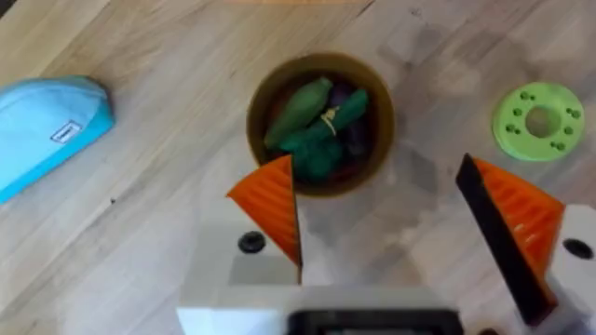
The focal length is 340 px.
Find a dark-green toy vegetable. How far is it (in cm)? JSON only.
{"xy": [307, 101], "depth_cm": 33.5}
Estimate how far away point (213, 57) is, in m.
0.405
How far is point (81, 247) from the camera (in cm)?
43.0
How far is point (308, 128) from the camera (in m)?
0.333
